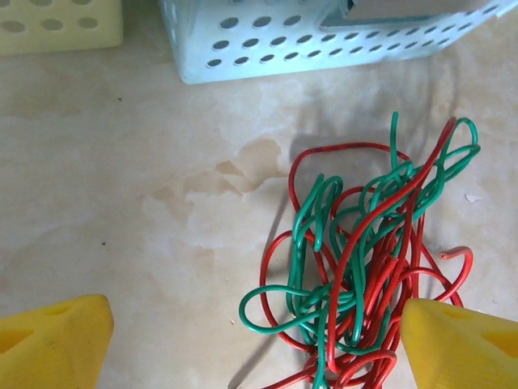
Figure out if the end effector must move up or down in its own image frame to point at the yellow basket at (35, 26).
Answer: up
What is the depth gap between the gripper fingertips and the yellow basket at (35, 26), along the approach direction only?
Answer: 8.6cm
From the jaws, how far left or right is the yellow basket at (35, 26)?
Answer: left: 9.7cm
